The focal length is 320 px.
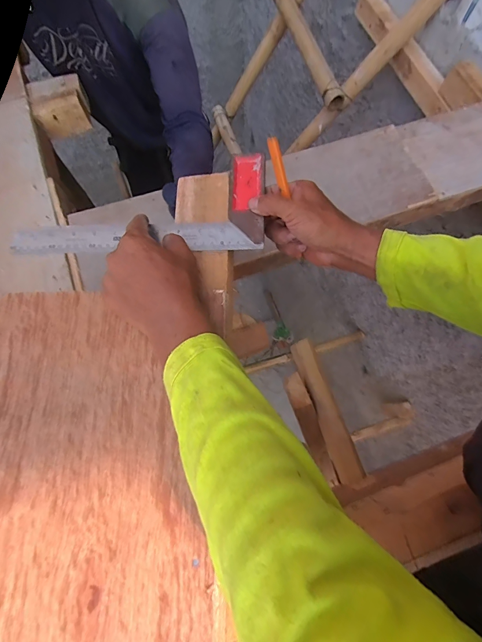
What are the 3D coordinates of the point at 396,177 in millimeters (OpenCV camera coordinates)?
(320, -295, 659)

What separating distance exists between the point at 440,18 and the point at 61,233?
1086 mm

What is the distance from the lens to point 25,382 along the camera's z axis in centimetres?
33.4

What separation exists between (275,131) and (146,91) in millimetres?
1495

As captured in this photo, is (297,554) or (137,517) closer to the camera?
(297,554)

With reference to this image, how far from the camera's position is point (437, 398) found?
1.446 m

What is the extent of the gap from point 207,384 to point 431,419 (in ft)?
5.512

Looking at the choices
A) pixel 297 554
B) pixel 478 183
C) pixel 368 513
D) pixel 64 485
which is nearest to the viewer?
pixel 297 554

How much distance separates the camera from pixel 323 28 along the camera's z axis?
1269mm

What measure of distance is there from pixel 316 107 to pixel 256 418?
1.675m

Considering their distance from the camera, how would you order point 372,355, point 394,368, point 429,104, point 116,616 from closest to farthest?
point 116,616 < point 429,104 < point 394,368 < point 372,355

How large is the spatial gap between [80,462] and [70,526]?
5.1cm

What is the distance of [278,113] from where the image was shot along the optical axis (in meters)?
1.904

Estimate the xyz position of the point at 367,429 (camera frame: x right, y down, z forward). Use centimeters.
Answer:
(67.6, 57.8, 172.3)

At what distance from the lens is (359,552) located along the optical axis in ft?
0.565

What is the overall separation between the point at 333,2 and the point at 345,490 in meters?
1.571

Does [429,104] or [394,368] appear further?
[394,368]

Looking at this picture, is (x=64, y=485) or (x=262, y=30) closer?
(x=64, y=485)

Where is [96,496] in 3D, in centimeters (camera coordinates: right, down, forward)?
(-12.9, 15.7, 29.4)

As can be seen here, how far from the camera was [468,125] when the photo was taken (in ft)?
2.357

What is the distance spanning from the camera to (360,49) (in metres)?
1.096

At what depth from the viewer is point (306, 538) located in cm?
16.3

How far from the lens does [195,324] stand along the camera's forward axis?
0.916ft
